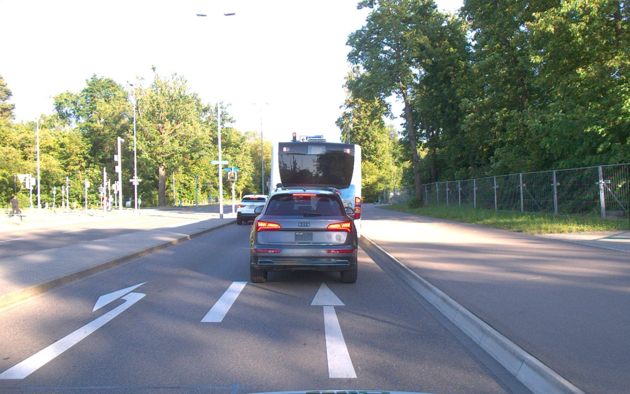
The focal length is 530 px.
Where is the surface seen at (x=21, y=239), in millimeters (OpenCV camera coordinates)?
(-10736, 1551, 19045)

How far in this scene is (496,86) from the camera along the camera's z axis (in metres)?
31.0

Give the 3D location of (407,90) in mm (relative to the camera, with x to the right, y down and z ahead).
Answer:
(6895, -7792, 41766)

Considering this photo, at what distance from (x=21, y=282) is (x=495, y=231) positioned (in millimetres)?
13864

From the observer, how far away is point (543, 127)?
75.1 feet

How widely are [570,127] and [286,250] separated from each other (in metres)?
16.6

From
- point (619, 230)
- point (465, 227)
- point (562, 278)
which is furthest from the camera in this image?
point (465, 227)

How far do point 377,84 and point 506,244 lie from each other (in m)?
28.1

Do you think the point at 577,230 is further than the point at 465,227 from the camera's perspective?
No

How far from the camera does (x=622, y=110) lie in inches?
745

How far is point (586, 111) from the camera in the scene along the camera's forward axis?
20484 millimetres

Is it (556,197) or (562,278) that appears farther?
(556,197)

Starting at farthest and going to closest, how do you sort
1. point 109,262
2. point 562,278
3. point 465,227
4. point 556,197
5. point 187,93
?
point 187,93 > point 556,197 > point 465,227 > point 109,262 > point 562,278

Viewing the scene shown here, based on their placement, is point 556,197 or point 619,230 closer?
point 619,230

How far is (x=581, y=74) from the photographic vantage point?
69.1ft

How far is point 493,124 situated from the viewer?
119 feet

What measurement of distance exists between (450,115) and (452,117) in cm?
230

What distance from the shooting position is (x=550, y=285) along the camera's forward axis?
24.9 feet

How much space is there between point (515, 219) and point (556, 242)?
24.2 ft

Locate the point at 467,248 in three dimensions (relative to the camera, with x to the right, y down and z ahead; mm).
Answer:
(3592, 1261, 12896)

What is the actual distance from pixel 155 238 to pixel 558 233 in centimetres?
1244

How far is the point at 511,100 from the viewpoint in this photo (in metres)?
30.5

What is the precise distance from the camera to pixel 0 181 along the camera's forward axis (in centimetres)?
7436
